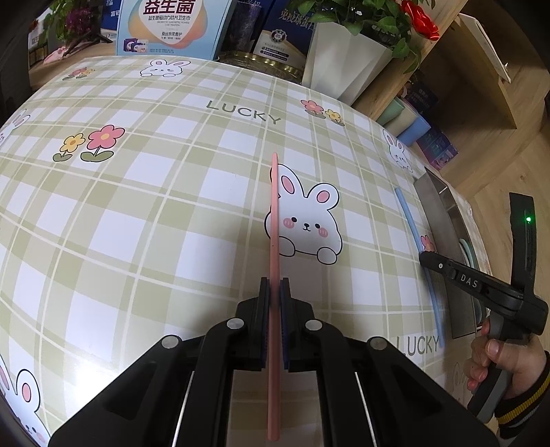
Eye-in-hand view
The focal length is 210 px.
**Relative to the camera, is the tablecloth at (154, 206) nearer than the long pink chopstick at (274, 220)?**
yes

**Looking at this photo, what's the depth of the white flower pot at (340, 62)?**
around 28.0 centimetres

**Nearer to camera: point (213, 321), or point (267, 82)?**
point (213, 321)

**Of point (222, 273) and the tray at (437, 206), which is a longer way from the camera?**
the tray at (437, 206)

